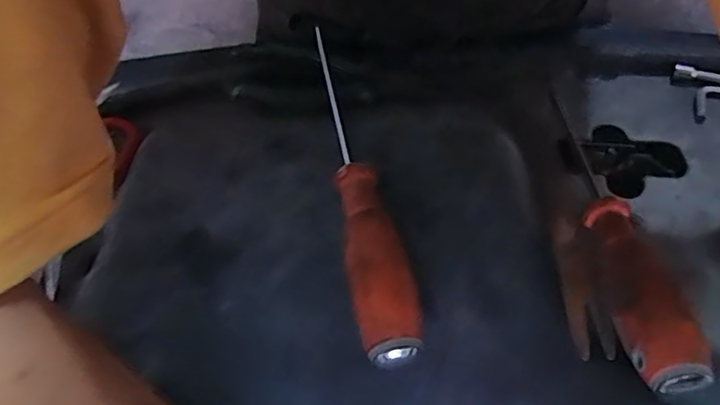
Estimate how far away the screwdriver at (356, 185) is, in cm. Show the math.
Edge pixels: (319, 25), (389, 370)
Physical size parallel to the image plane ≈ 20.1 cm
Size in pixels = √((389 − 319)² + (370 − 25)²) = 352 px
Focal length ≈ 580 px
Depth = focal length × physical size / size in pixels = 580 × 20.1 / 352 = 33.1 cm
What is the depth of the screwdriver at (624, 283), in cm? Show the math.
Edge pixels: (591, 201), (687, 392)
Physical size parallel to the image plane ≈ 12.3 cm
Size in pixels = √((687 − 591)² + (392 − 201)²) = 214 px
Depth = focal length × physical size / size in pixels = 580 × 12.3 / 214 = 33.3 cm
